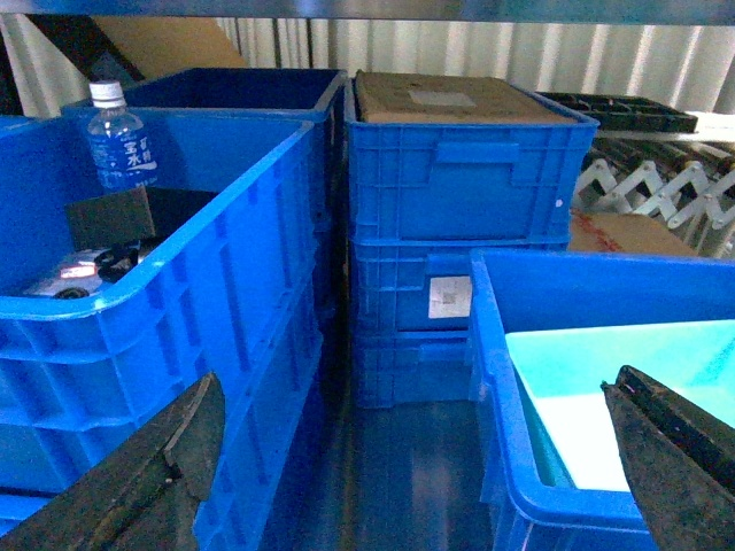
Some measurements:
* **distance, fingertips to the tub at <620, 380>:** 4.3 centimetres
